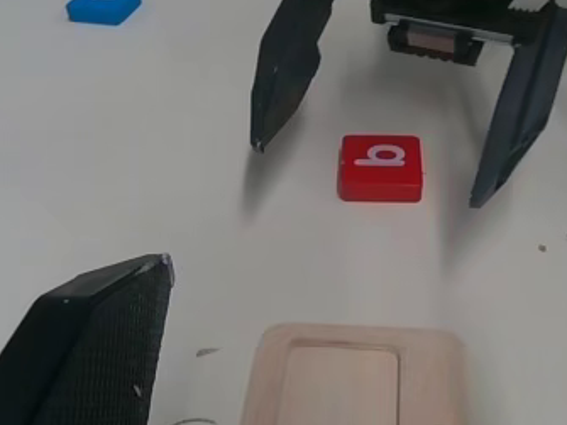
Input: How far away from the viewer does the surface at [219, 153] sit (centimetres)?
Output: 28.7
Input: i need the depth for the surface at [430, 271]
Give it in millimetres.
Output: 232
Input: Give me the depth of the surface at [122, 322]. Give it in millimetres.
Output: 85
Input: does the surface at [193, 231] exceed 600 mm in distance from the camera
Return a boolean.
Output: False
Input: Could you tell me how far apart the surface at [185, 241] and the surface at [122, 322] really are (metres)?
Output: 0.165
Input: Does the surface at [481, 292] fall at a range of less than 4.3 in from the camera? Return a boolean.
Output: False
